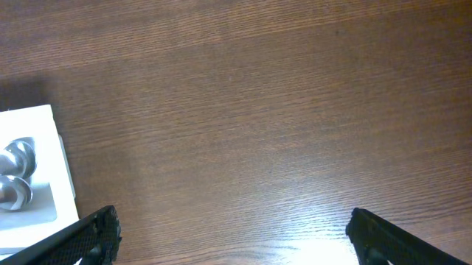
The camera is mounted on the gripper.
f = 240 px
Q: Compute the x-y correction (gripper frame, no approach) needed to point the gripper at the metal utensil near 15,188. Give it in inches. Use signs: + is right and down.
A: -9.0, 3.4
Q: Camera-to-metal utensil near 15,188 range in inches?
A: 9.8
